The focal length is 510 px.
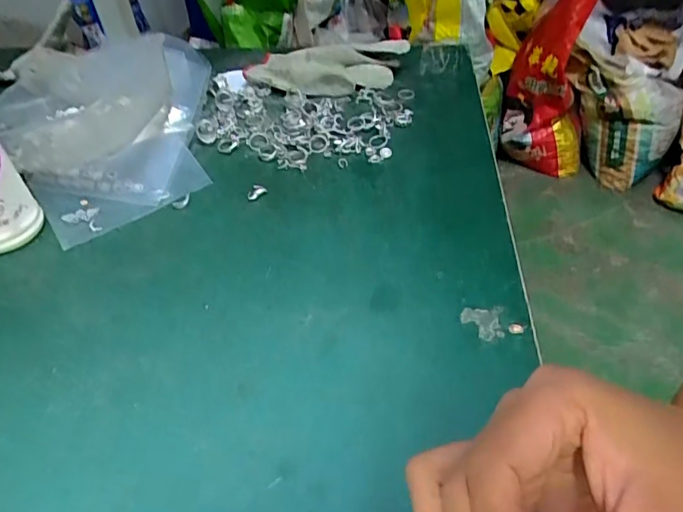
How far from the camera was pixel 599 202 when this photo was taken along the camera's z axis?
1.593m

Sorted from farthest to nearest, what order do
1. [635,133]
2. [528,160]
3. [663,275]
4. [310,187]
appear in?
1. [528,160]
2. [635,133]
3. [663,275]
4. [310,187]

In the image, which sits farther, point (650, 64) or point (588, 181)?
point (588, 181)

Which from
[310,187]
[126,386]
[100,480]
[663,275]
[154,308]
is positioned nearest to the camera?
[100,480]

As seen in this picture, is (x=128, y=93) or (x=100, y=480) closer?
(x=100, y=480)

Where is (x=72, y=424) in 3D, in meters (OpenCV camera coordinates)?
(-0.181, 0.114, 0.341)

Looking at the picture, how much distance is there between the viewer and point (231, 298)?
0.417m

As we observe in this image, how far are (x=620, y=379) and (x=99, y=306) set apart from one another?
3.727 ft

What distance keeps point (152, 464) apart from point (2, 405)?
0.410ft

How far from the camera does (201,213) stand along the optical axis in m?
0.483

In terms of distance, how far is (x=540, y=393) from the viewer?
0.532 feet

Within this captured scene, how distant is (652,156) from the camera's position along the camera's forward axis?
5.191ft

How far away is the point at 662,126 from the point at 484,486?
173.2cm

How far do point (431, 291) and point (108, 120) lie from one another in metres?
0.404

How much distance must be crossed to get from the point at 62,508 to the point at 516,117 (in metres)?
1.636

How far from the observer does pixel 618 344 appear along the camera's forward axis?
3.967 feet

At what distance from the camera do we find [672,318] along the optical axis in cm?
125.2

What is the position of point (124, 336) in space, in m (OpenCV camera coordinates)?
(-0.169, 0.063, 0.394)

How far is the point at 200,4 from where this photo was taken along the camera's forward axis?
1.505m

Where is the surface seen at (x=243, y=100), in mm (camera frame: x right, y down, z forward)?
(-119, -189, 614)

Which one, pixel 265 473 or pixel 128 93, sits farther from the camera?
pixel 128 93

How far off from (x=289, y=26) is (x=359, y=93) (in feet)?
3.335

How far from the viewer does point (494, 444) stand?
0.493 ft
